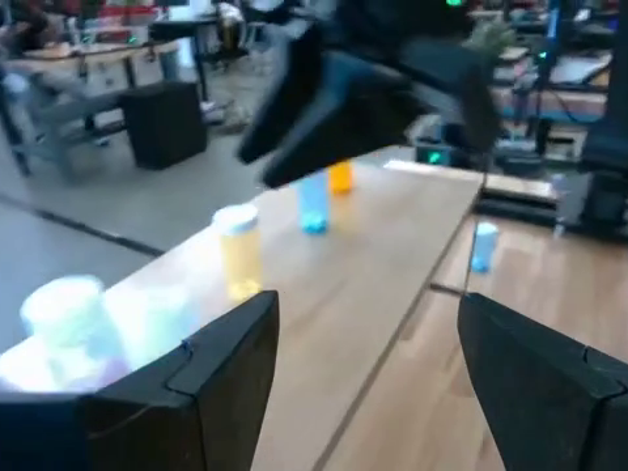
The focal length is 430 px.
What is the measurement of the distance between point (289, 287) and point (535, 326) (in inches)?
8.79

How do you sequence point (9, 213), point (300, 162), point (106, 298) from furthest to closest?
point (9, 213), point (106, 298), point (300, 162)

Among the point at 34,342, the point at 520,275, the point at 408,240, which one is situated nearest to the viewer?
the point at 34,342

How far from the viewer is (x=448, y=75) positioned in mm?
189

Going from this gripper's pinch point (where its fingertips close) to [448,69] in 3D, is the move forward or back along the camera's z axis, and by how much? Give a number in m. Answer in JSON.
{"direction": "forward", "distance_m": 0.081}

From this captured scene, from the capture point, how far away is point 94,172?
3.329 m

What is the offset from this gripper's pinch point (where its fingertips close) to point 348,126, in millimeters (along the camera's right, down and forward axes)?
(1, -76, 109)

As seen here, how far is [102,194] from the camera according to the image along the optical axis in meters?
2.953

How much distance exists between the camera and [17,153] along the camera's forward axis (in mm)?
3415

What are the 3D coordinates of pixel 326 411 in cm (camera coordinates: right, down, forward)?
(0.6, 8.7, 20.7)

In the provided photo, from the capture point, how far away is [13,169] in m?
3.431

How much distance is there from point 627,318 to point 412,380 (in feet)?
0.874

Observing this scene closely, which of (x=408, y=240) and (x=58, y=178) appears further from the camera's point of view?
(x=58, y=178)

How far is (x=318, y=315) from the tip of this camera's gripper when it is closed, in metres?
0.164

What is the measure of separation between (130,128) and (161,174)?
1.368ft

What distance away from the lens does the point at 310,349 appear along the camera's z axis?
24.4cm

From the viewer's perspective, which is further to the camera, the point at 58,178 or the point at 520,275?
the point at 58,178

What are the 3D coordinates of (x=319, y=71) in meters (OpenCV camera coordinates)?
(0.004, -0.093, 0.241)

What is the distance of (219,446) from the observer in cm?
6.5

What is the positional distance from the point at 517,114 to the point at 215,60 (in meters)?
4.113

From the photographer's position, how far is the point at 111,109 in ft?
11.133

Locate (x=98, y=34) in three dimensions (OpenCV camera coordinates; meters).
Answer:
(-1.697, -1.588, 3.440)

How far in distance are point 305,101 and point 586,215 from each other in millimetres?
551

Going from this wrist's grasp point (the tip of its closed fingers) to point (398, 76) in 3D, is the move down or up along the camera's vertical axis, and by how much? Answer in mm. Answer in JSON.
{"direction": "up", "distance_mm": 100}

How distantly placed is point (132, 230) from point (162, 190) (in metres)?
0.564

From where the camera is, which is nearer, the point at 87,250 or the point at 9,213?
the point at 87,250

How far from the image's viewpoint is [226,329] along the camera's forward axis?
8.2cm
